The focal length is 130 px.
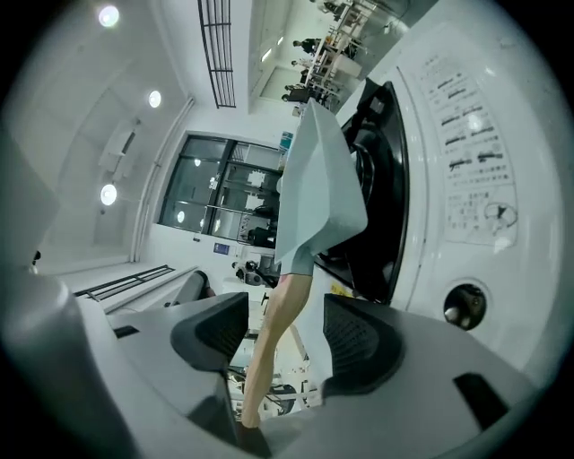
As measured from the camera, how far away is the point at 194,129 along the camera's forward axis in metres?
3.745

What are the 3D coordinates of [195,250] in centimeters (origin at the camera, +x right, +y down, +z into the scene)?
(-273.5, 67.6, 367.0)

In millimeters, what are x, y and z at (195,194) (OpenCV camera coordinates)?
(-3038, -1128, 4040)

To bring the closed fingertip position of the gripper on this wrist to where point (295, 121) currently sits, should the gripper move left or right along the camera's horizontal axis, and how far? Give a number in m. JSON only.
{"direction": "right", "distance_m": 0.374}

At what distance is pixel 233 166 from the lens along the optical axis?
426.8 cm

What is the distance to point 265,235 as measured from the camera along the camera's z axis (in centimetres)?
341.3

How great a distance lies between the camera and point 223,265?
12.409 feet

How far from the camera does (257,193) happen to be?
436.5 cm

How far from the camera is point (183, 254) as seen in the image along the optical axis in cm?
357.2

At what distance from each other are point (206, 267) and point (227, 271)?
65.2 cm

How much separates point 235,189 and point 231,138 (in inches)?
78.12

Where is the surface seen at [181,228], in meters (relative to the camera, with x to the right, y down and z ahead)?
(-3.463, -0.006, 3.871)

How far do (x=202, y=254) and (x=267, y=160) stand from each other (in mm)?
3763

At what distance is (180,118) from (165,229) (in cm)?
406.7

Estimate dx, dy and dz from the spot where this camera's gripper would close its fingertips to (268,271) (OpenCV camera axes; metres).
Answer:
(-0.502, 1.203, 3.753)

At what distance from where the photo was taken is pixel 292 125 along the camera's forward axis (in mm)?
4428

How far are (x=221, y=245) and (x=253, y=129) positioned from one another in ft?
13.530

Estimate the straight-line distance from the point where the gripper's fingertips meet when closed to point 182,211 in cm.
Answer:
520.2

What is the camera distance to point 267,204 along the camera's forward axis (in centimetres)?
440.5

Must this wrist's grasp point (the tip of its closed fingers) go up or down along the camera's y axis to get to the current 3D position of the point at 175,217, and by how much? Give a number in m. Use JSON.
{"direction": "up", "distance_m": 0.424}

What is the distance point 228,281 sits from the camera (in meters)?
3.540

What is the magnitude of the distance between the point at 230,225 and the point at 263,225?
1068mm
